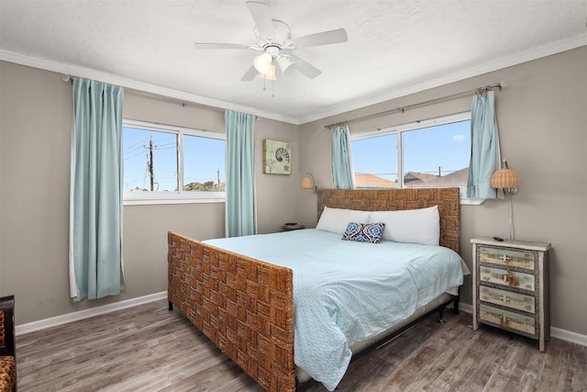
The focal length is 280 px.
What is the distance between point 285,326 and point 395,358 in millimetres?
1153

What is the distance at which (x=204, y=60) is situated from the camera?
8.64ft

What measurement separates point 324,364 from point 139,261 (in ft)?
8.56

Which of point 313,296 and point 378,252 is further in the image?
point 378,252

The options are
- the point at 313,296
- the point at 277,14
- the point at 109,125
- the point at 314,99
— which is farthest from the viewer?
the point at 314,99

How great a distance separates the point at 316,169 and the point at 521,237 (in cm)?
270

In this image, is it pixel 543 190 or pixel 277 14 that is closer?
pixel 277 14

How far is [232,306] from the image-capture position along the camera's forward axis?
1.90 meters

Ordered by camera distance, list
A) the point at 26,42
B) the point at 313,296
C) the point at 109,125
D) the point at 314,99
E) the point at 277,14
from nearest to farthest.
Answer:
the point at 313,296 → the point at 277,14 → the point at 26,42 → the point at 109,125 → the point at 314,99

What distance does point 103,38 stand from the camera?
2244 mm

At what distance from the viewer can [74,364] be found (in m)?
2.08

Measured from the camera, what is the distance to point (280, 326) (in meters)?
1.51

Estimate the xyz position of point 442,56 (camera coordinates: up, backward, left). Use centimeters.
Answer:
(129, -259, -137)

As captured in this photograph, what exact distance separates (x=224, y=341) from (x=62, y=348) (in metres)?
1.42

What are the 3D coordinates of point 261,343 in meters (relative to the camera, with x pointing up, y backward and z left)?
(-0.86, -1.65, 0.19)

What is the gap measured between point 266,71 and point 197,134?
1.89 metres

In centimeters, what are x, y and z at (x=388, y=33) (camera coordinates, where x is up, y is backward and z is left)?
(128, -222, -75)

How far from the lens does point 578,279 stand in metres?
2.31

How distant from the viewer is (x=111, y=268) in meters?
2.92

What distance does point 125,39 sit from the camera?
2262 millimetres

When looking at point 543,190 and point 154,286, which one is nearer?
point 543,190

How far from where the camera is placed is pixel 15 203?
8.23 feet

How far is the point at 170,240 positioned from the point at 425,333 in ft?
8.56
